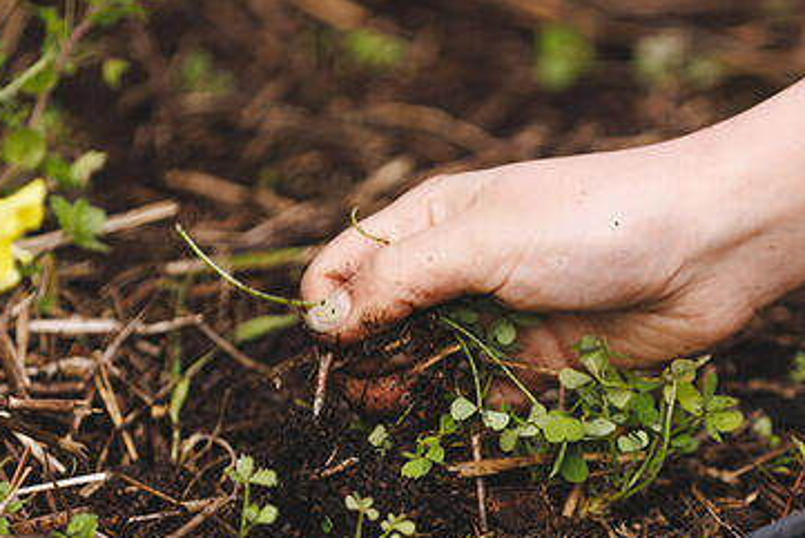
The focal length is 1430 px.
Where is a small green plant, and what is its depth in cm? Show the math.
Location: (578, 411)
Edge pixels: (373, 434), (734, 429)
Apparent span = sqrt((734 - 373)^2 + (434 - 429)^2) = 361 px
True span ≈ 12.5 cm
Distance = focal length * true span / apparent span = 1430 * 12.5 / 361 = 49.5 cm
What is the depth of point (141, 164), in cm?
67.2
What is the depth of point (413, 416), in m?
0.507
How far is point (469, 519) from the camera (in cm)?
49.6
